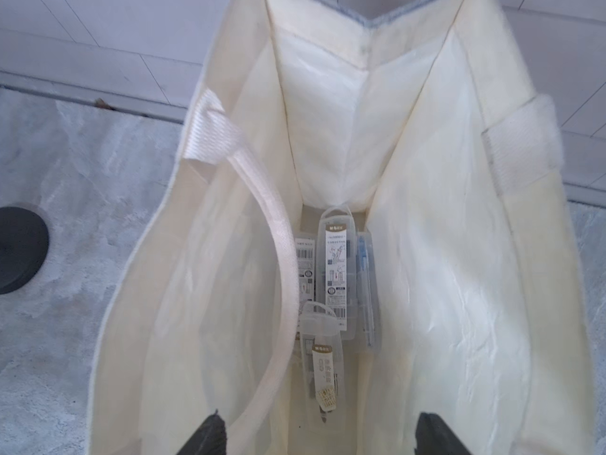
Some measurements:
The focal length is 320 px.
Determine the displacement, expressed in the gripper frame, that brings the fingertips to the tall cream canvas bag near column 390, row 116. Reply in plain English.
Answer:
4.7 cm to the right, 6.3 cm up and 18.2 cm forward to reach the tall cream canvas bag near column 390, row 116.
